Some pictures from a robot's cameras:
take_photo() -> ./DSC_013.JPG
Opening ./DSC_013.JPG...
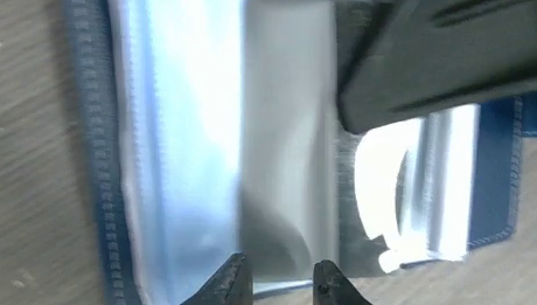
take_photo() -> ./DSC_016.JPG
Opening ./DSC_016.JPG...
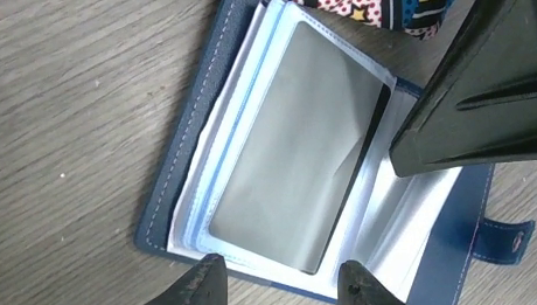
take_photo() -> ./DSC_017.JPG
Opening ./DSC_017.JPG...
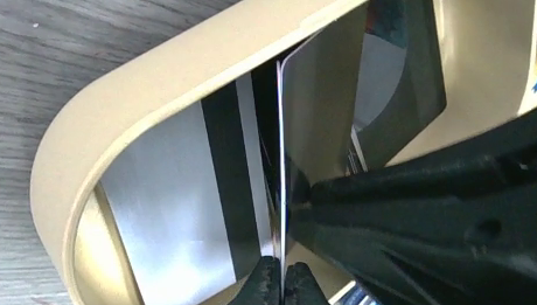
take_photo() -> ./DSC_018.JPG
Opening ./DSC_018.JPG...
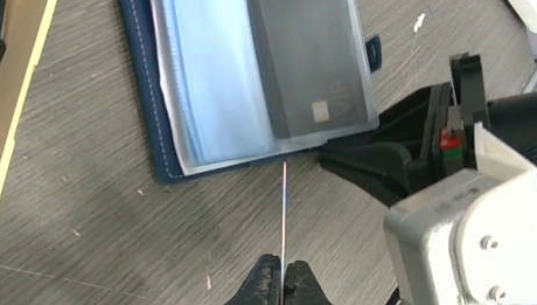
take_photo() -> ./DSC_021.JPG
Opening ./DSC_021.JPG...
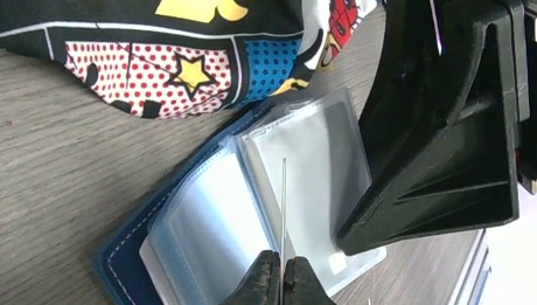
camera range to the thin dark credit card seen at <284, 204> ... 22 centimeters.
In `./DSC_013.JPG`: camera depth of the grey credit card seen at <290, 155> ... 15 centimeters.
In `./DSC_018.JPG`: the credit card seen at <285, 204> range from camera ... 30 centimeters.
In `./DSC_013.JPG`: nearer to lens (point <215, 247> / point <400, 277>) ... Point <215, 247>.
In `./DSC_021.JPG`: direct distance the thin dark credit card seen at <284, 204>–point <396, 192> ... 5 centimeters.
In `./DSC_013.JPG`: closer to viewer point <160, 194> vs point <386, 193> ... Point <160, 194>.
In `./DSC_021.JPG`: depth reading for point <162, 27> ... 17 centimeters.
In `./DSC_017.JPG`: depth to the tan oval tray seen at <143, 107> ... 12 centimeters.
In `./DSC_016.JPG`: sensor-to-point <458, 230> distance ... 24 centimeters.
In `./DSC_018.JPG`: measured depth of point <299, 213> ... 30 centimeters.
